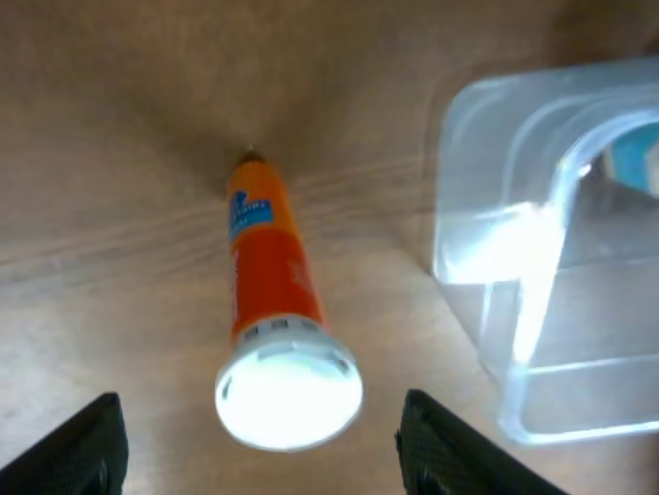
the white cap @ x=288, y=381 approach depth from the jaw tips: 13 mm.
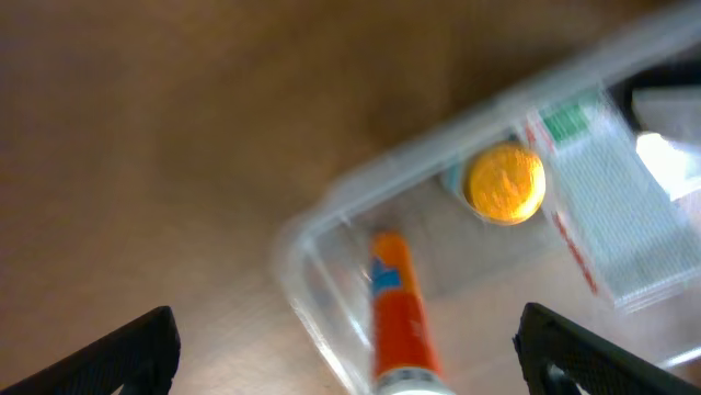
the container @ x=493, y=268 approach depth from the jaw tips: 136 mm.
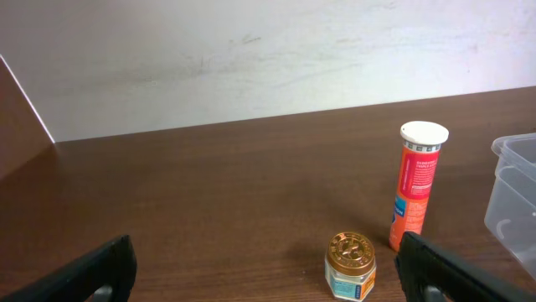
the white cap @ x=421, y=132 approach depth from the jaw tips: 134 mm.
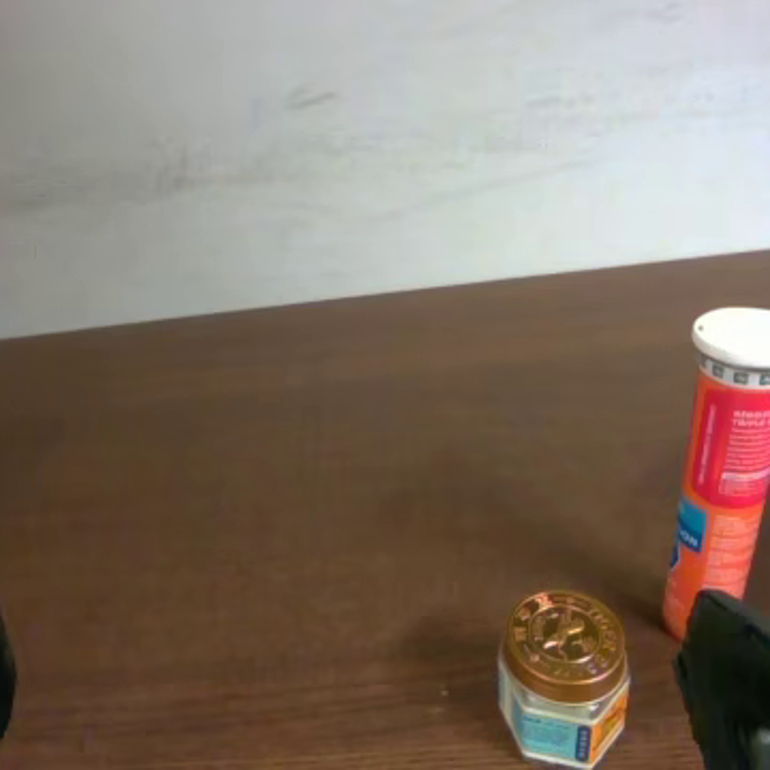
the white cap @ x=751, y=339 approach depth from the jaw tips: 133 mm.
